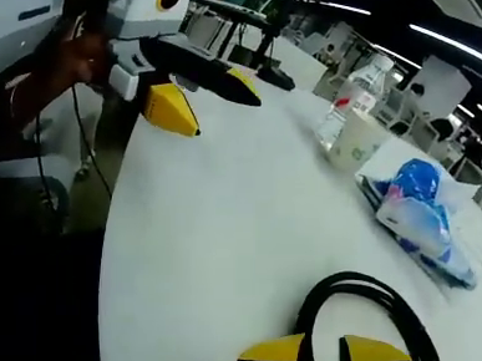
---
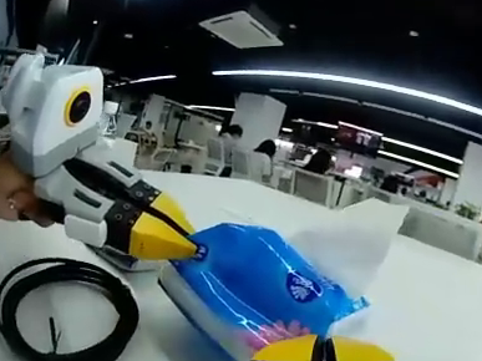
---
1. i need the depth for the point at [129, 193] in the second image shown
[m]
0.199 metres, roughly.
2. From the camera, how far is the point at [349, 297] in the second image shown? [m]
Roughly 0.133 metres from the viewpoint.
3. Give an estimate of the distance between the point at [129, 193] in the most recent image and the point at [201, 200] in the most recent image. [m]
About 0.481 metres.
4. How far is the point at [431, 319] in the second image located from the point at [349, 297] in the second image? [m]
It comes to 0.244 metres.
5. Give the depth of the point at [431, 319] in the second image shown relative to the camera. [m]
About 0.247 metres.
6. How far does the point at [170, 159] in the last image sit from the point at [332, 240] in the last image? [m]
About 4.453 metres, straight-line.
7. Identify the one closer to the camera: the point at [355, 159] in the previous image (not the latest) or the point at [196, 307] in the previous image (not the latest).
The point at [196, 307] in the previous image (not the latest) is closest.
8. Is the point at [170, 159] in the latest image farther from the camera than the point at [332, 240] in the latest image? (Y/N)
Y
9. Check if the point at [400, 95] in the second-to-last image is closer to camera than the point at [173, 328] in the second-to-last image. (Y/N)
N
